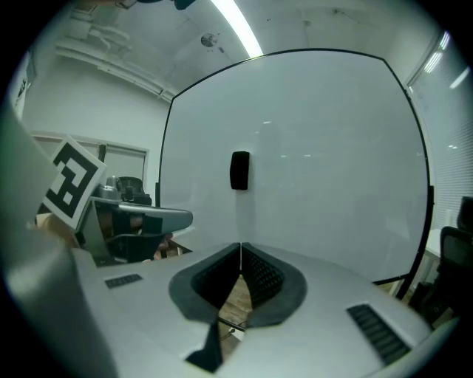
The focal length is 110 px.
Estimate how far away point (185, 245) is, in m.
0.45
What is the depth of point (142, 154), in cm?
155.7
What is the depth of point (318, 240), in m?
0.24
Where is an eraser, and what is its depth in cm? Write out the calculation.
Pixel: (240, 170)
Edges: (239, 151), (239, 190)
Apparent size = 190 - 151 = 39 px
Actual size ≈ 11.0 cm
Distance = focal length · actual size / apparent size = 110 · 11.0 / 39 = 31.0 cm
